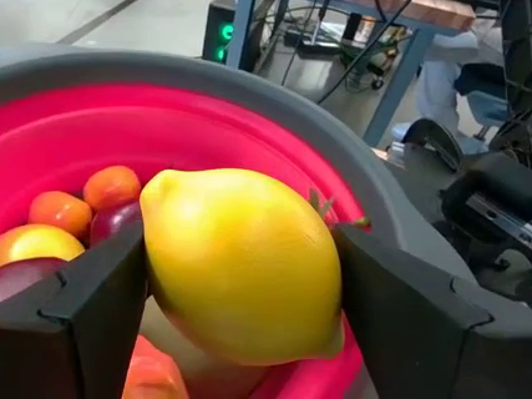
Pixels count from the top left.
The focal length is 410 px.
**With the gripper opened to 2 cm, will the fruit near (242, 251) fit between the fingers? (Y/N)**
N

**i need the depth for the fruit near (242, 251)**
8.3 cm

